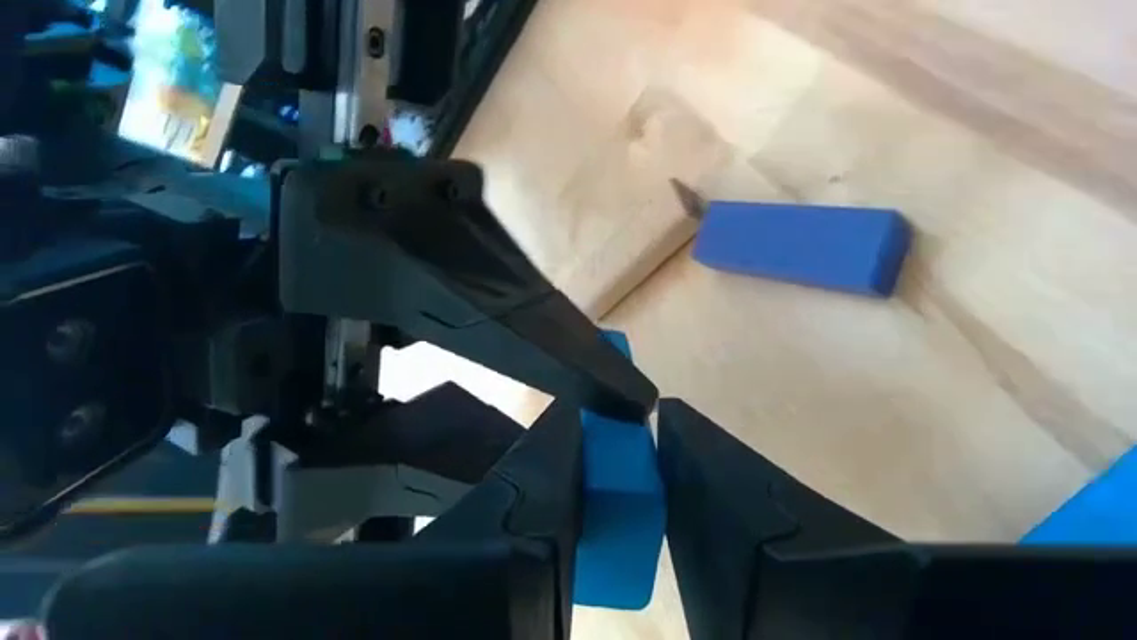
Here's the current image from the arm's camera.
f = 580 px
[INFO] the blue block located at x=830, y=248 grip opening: 2.5 cm
